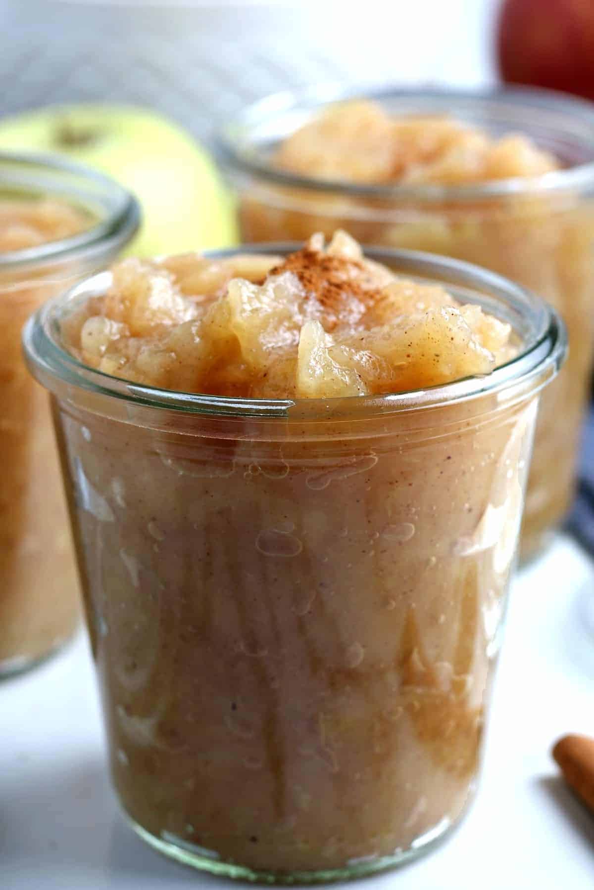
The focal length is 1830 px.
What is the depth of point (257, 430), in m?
0.318
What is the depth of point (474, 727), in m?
0.366
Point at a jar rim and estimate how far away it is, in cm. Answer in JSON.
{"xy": [353, 407], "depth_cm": 31.6}
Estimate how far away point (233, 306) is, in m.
0.330
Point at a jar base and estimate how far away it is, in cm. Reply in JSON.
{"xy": [290, 876], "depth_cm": 35.7}
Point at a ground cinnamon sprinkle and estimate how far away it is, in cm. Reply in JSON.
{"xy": [329, 278], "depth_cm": 35.3}
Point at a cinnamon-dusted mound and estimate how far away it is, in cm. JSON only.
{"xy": [283, 328], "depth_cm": 33.7}
